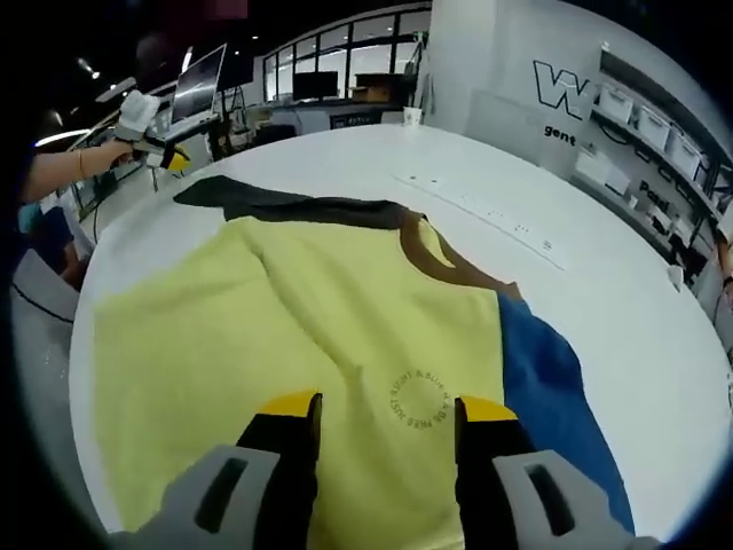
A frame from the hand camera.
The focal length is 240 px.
the depth at the point at [569, 319]?
A) 18cm B) 13cm C) 9cm D) 26cm
Answer:
A)
What's the z-distance of the point at [184, 270] from the camera?
A) 38cm B) 19cm
Answer:
B)
Please tell me whether the point at [181, 213] or the point at [276, 127] is farther from the camera.
A) the point at [181, 213] B) the point at [276, 127]
Answer:
B)
If I'm looking through this camera, how far away is the point at [340, 193]?
A) 23cm B) 32cm
Answer:
B)
I'd like the distance from the camera to the point at [440, 185].
A) 13cm B) 60cm C) 36cm D) 22cm
Answer:
C)
